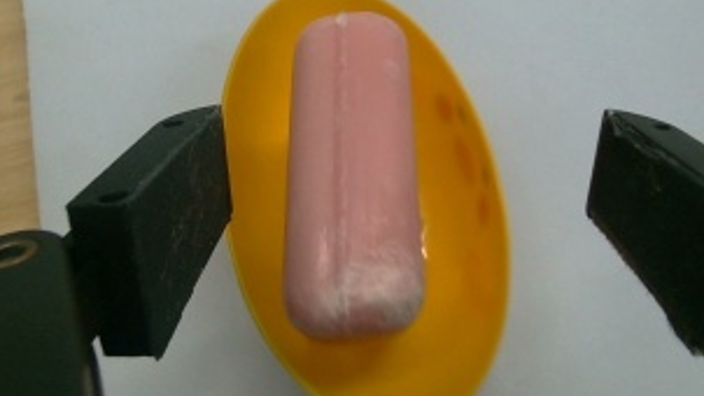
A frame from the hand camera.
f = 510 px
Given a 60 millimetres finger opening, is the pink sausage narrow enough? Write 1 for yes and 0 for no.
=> 1
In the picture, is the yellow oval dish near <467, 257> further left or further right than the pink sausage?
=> right
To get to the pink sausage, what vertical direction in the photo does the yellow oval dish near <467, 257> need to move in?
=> up
